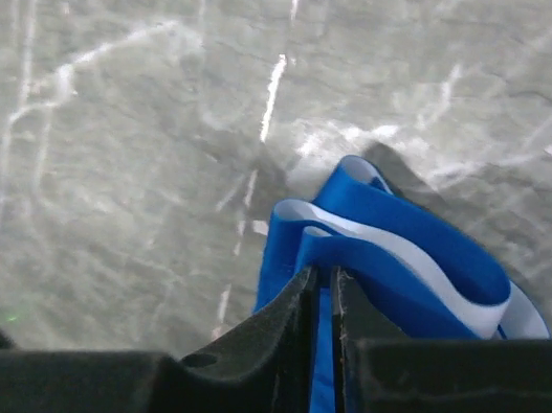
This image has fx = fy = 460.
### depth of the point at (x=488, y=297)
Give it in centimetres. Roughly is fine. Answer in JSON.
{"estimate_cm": 12}

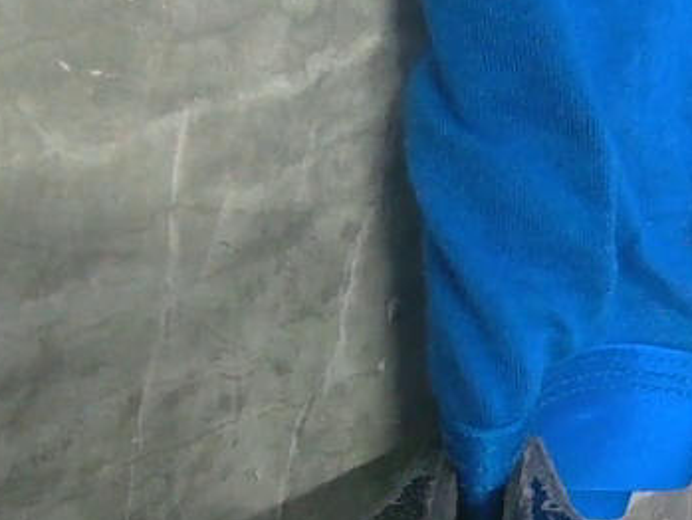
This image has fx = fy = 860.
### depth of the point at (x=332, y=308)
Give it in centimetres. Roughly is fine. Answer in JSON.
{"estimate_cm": 13}

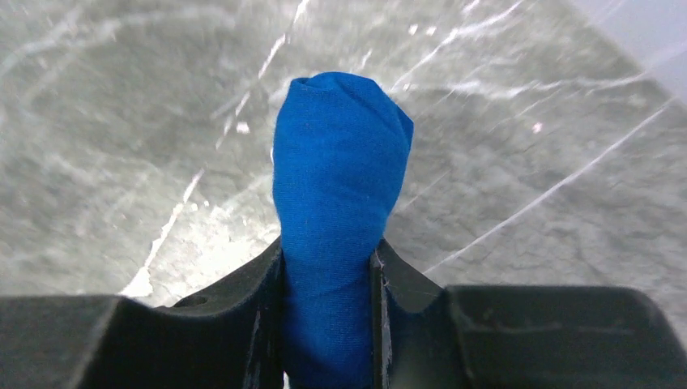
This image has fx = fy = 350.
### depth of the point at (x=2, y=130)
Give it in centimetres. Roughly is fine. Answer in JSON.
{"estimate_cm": 25}

